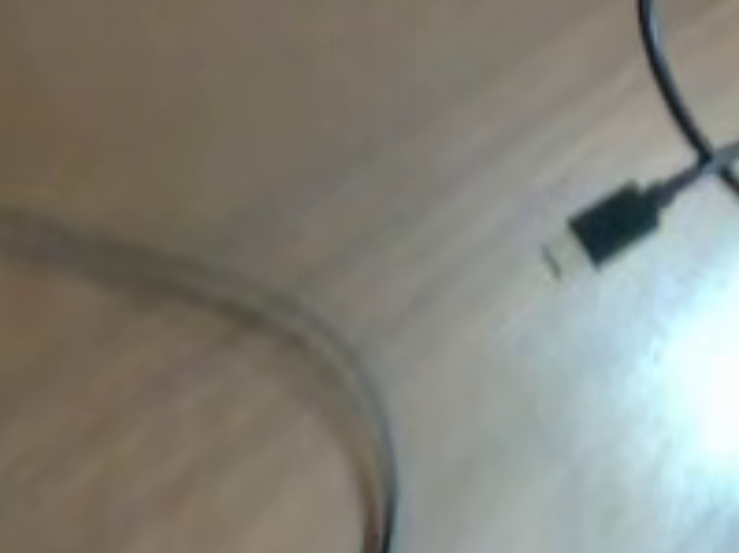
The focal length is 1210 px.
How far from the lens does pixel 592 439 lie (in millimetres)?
353

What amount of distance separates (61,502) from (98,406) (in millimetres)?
23

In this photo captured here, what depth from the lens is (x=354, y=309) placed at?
1.077 ft

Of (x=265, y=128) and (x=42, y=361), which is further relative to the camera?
(x=265, y=128)

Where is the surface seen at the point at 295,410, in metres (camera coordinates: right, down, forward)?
(-0.018, 0.033, 0.318)

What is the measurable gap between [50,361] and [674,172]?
196 mm

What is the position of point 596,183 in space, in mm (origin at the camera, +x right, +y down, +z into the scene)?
(70, -29, 366)

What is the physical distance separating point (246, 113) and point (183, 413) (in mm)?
79

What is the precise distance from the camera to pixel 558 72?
1.198 ft

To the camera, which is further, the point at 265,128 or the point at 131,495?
the point at 265,128

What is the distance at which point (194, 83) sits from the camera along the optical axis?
1.046 feet

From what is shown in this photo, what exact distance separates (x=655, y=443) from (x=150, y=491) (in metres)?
0.15

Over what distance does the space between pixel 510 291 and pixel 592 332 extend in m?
0.03

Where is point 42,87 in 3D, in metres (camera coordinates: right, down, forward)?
(-0.078, -0.047, 0.303)

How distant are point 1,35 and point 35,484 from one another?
0.348 ft

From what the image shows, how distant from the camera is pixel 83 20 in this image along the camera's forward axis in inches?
12.17

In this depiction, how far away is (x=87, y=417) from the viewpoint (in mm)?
298

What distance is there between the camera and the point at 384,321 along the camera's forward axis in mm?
332

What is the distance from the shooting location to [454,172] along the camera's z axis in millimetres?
346

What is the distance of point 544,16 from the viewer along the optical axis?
0.37 m
